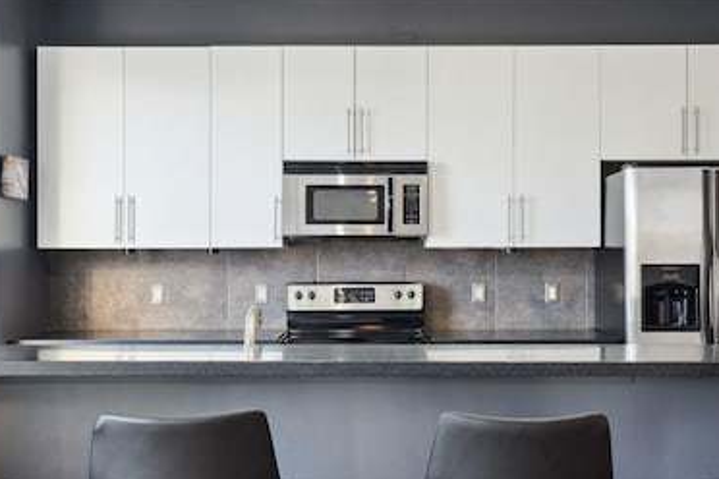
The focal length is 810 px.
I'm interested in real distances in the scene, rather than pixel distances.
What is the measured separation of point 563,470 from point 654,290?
215cm

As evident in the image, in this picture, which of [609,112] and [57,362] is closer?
[57,362]

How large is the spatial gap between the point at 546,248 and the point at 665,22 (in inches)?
53.9

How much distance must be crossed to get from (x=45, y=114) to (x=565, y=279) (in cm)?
281

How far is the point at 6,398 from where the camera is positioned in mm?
2205

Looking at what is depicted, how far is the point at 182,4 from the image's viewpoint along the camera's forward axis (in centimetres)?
432

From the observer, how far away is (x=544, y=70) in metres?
4.02

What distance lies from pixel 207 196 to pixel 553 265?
1.86 m

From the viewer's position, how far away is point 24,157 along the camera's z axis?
13.2ft

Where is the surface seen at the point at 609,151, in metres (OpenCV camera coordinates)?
(1.24, -0.44, 4.01)

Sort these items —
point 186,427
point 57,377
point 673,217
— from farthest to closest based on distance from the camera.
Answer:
point 673,217 > point 57,377 > point 186,427

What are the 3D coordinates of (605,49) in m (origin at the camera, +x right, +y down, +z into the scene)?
(1.22, -0.94, 4.02)

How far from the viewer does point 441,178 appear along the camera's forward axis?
13.2 ft

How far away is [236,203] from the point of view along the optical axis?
405cm

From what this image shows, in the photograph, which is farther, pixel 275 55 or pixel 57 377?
pixel 275 55

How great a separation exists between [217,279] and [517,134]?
1.74 metres

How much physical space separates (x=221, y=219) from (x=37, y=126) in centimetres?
103

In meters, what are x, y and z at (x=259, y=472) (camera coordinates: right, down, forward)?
(-0.22, 0.51, 1.78)

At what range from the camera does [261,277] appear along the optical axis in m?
4.36

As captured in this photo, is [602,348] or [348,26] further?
[348,26]

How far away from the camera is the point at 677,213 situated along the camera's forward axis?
3606 mm

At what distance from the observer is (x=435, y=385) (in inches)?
85.3

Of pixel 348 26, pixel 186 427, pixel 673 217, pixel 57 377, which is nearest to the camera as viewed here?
pixel 186 427
